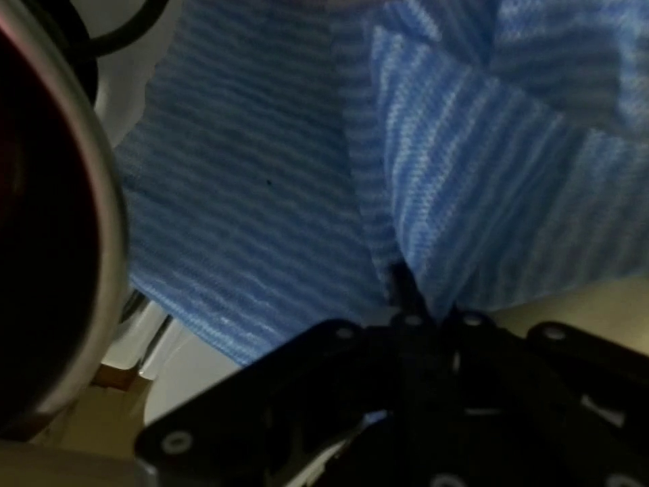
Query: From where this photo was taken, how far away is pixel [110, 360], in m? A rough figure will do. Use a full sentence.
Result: The depth of pixel [110, 360] is 0.29 meters.
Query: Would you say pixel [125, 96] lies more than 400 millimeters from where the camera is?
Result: No.
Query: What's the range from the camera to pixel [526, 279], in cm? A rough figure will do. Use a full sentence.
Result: From where the picture was taken, pixel [526, 279] is about 17 centimeters away.
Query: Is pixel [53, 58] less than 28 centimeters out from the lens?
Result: Yes.
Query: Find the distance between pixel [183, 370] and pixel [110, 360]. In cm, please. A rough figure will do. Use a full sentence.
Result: The direct distance between pixel [183, 370] and pixel [110, 360] works out to 4 centimeters.
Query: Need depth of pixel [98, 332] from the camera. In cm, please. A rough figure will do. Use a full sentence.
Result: The z-distance from the camera to pixel [98, 332] is 15 centimeters.
